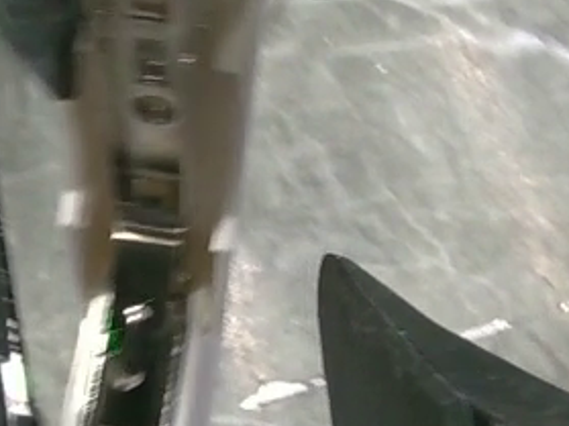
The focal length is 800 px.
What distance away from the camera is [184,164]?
11.7cm

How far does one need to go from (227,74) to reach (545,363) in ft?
0.85

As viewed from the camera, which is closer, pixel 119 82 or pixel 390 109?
pixel 119 82

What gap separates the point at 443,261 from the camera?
0.35 meters

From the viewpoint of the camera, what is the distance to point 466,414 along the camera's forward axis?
81 mm

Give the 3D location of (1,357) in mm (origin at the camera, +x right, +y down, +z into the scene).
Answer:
(-139, 71, 382)

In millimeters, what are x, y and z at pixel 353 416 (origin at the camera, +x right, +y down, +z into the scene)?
(10, 30, 121)

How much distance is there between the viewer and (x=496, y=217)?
0.34m

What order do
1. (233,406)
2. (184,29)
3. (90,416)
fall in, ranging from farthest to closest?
(233,406)
(90,416)
(184,29)

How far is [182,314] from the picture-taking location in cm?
13.8

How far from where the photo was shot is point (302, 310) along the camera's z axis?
0.35 m

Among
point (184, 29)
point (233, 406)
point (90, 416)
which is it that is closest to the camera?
point (184, 29)

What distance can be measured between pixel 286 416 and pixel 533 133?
158 millimetres

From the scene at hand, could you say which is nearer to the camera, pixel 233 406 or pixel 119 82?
pixel 119 82

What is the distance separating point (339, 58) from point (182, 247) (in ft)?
0.87

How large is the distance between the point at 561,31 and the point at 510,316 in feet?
0.41

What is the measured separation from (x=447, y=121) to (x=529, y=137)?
0.03m

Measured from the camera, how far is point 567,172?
34.3 cm

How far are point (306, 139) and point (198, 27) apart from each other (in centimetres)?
27.6

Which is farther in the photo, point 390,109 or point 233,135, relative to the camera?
point 390,109

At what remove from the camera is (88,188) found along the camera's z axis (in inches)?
4.71

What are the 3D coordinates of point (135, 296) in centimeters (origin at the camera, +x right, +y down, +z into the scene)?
(-2.5, 1.4, 13.3)

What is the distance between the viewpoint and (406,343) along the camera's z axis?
102mm
